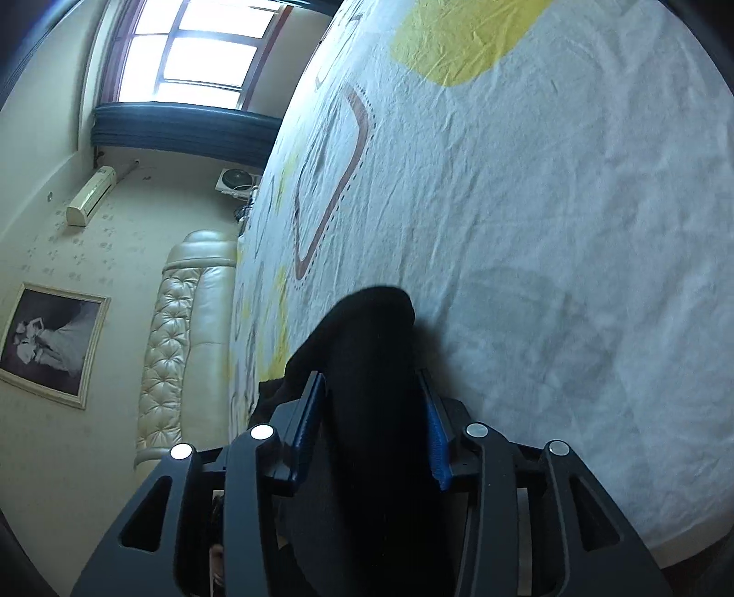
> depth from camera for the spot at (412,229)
14.6 centimetres
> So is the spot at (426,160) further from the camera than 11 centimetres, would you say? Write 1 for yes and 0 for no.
1
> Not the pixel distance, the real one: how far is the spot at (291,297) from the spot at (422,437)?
28.8 centimetres
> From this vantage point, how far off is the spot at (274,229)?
59.7 centimetres
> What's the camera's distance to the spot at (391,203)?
16.9 centimetres
